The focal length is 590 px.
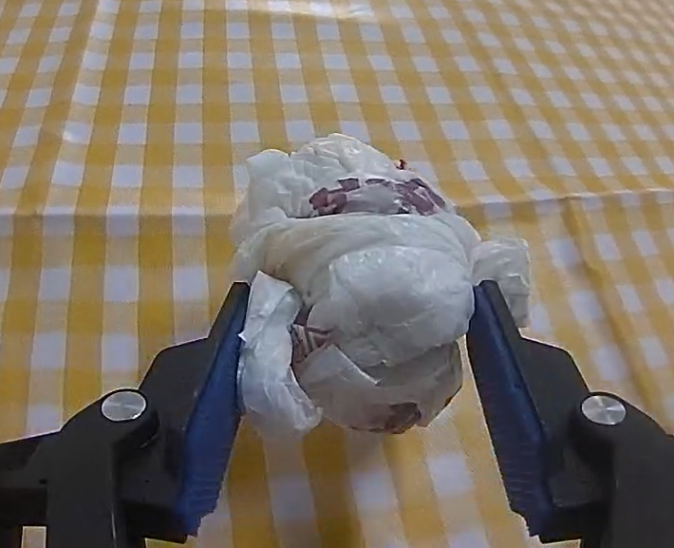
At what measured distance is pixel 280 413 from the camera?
4.04 inches

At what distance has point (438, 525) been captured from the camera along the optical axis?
147 mm

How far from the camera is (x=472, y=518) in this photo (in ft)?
0.490

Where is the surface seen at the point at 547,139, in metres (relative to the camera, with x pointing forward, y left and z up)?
(0.242, -0.093, 0.057)

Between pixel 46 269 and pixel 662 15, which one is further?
pixel 662 15

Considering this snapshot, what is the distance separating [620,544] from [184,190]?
0.173 meters

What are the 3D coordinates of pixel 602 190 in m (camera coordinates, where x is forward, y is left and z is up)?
(0.229, -0.113, 0.032)

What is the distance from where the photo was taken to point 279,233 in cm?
12.2

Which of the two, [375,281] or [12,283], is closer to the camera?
[375,281]

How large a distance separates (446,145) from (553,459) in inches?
6.76

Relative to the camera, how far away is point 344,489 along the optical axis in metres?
0.150

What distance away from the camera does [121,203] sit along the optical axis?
0.618 feet

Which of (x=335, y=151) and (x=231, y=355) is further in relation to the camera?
(x=335, y=151)

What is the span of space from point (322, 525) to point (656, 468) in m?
0.095

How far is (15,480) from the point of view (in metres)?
0.071

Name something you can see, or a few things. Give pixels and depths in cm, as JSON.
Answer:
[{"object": "yellow checked tablecloth", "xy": [68, 61], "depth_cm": 22.3}]

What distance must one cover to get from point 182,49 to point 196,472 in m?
0.210

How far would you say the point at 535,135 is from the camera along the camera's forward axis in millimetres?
243
